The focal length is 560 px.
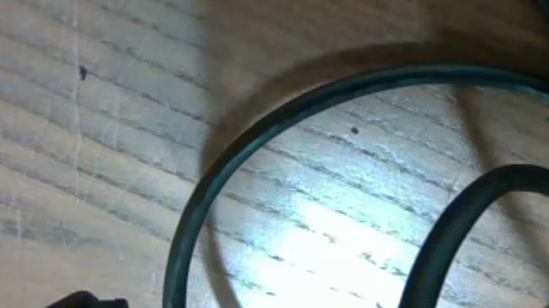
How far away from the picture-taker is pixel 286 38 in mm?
114

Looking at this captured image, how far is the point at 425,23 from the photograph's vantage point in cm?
10.6

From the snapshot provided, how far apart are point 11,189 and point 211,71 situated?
0.06 metres

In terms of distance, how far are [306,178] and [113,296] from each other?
58 mm

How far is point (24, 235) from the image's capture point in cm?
14.3

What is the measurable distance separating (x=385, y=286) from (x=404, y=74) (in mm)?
51

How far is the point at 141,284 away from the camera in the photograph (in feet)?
0.46

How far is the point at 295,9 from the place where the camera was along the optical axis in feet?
0.36

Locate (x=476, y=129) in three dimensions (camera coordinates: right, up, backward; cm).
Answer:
(4.2, 0.5, -11.1)

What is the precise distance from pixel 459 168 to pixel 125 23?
0.249 ft

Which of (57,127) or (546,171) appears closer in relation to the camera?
(546,171)

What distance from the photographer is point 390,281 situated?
127 mm

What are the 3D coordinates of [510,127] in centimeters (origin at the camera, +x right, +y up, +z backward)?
(4.9, 0.5, -10.9)

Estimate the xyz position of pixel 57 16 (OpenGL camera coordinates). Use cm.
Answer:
(-4.4, 2.9, -12.3)

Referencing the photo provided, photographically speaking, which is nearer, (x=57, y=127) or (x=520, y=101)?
(x=520, y=101)

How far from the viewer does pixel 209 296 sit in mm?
139

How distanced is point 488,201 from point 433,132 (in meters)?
0.02

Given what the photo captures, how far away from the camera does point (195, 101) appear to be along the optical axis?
0.402 feet

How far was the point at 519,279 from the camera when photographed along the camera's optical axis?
0.12 meters

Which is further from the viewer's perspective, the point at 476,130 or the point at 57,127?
the point at 57,127
